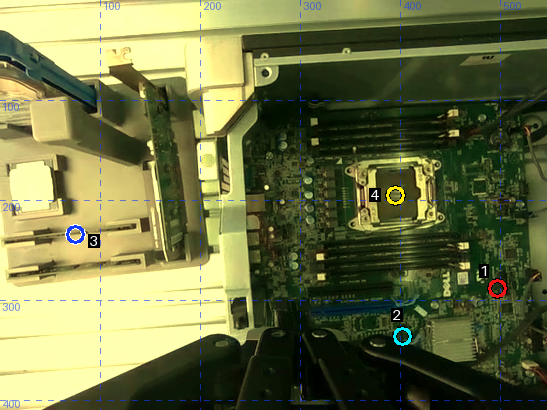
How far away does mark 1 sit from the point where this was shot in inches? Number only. 14.1
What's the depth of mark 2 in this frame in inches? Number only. 14.0
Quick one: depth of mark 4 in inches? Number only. 13.9
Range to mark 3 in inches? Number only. 14.1
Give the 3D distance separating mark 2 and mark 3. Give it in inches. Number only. 14.4
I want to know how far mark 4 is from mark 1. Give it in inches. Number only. 5.9
